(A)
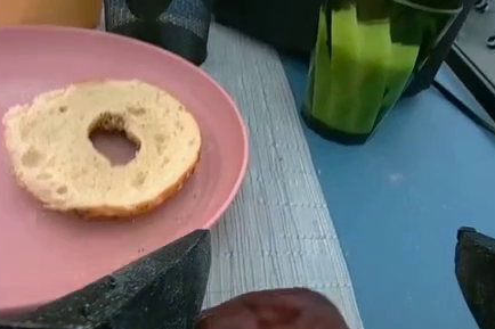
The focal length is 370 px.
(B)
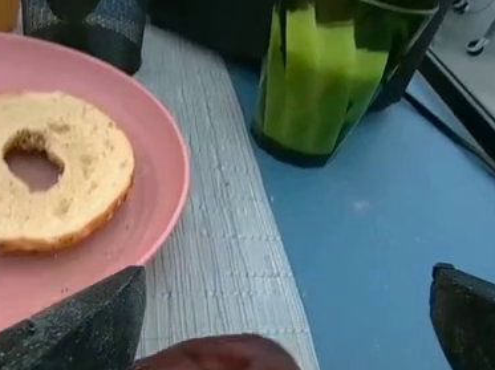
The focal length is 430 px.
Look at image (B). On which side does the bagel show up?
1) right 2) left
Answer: 2)
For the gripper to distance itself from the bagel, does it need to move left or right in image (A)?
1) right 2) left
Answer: 1)
